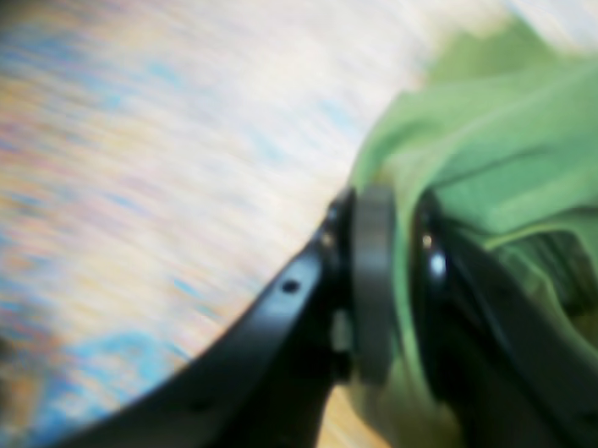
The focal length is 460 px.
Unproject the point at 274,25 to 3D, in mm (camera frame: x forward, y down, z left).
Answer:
(530, -216, 23)

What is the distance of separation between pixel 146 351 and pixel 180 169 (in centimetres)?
17.2

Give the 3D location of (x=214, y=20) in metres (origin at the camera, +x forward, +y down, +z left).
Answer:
(0.579, -0.236, 0.093)

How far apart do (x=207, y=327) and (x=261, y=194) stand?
116mm

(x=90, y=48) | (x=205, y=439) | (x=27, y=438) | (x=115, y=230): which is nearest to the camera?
(x=205, y=439)

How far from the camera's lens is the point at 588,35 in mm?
357

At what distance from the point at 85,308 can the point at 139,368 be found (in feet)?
0.270

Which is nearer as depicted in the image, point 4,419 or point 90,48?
point 4,419

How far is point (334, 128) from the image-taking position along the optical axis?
40.9cm

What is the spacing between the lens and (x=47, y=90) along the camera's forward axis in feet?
2.031

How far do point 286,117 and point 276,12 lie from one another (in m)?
0.174

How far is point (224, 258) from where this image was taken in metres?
0.376

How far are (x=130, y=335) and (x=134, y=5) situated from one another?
480mm

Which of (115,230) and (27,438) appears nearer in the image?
(27,438)

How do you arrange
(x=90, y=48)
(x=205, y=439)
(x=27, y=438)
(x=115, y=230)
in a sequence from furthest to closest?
(x=90, y=48) → (x=115, y=230) → (x=27, y=438) → (x=205, y=439)

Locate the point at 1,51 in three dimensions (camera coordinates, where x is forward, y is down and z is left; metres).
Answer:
(0.726, -0.233, 0.393)

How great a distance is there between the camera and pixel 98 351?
1.218ft

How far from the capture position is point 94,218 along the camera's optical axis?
458mm

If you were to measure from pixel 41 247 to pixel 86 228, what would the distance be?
0.043 m

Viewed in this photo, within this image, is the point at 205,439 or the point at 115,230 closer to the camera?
the point at 205,439

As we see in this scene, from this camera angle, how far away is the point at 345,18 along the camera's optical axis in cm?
49.3

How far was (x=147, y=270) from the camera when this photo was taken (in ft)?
1.307

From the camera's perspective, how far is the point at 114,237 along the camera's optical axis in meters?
0.434
